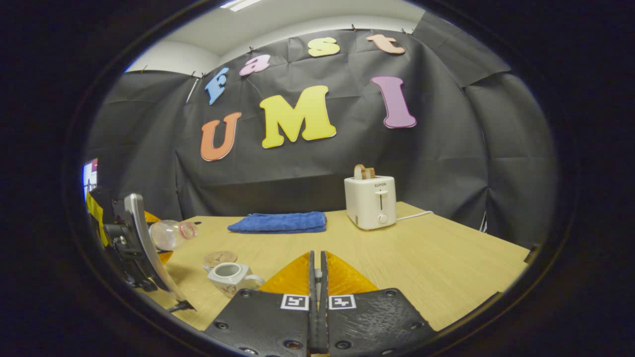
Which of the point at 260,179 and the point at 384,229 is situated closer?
the point at 384,229

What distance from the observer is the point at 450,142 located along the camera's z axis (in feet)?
1.667

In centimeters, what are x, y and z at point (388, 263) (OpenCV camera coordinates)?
(12.8, 17.0, 24.0)

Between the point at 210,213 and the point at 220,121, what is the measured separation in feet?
2.144

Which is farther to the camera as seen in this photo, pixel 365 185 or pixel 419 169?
pixel 419 169

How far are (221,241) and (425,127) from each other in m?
0.926

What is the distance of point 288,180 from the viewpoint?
0.685 m

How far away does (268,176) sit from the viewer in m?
0.703

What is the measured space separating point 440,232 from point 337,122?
60.5cm

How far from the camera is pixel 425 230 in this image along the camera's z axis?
335 mm

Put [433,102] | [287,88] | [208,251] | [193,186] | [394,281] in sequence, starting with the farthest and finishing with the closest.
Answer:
[193,186] → [287,88] → [433,102] → [208,251] → [394,281]

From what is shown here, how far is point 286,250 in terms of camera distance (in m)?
0.350

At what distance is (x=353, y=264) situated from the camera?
261 mm

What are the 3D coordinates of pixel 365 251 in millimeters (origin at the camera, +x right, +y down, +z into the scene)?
(101, 171, 306)

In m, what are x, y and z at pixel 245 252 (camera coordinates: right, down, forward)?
(-0.186, 0.200, 0.333)

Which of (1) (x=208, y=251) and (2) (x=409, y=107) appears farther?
(2) (x=409, y=107)

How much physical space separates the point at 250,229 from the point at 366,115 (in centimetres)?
67.9

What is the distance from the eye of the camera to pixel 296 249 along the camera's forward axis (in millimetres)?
353

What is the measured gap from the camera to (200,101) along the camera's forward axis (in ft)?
2.656

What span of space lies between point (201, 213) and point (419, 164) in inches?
49.46

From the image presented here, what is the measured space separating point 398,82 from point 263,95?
70.8 centimetres

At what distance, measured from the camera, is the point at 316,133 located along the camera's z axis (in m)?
0.664

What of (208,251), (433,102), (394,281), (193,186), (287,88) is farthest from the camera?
(193,186)
